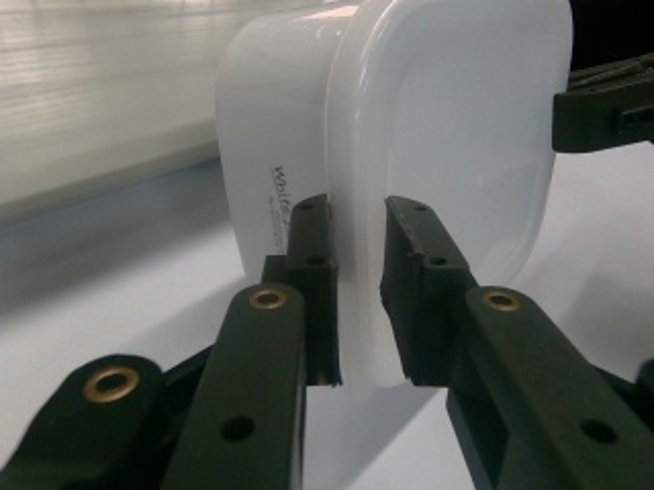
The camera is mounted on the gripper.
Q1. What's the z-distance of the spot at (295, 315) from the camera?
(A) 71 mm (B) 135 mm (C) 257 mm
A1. A

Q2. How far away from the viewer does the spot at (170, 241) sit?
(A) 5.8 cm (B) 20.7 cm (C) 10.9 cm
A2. B

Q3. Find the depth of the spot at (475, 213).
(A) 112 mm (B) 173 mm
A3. B

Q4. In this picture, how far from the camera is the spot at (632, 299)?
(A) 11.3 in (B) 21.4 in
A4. A

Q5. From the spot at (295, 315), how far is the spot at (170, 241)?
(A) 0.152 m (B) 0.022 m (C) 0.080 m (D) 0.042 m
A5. A

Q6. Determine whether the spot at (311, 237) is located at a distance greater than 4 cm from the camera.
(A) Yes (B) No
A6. A

